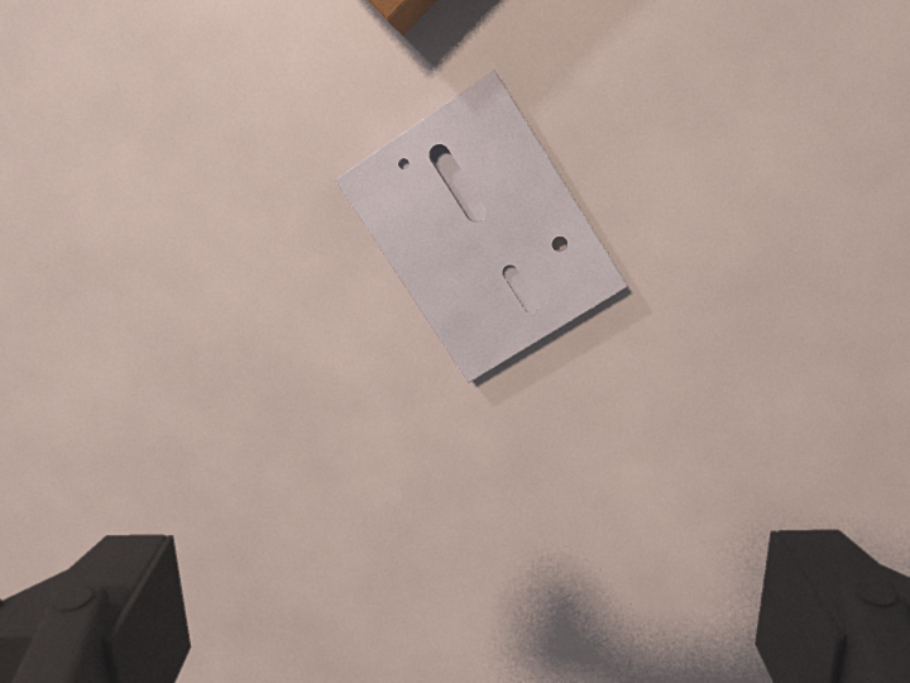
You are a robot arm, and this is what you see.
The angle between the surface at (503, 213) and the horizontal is 0°.
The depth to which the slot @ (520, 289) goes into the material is 3mm.
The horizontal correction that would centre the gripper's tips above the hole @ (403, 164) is 76mm.
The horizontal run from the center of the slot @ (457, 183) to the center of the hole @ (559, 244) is 47mm.
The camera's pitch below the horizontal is 76°.
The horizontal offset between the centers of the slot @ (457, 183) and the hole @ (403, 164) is 22mm.
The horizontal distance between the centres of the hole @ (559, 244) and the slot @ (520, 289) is 24mm.
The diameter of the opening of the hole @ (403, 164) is 4mm.
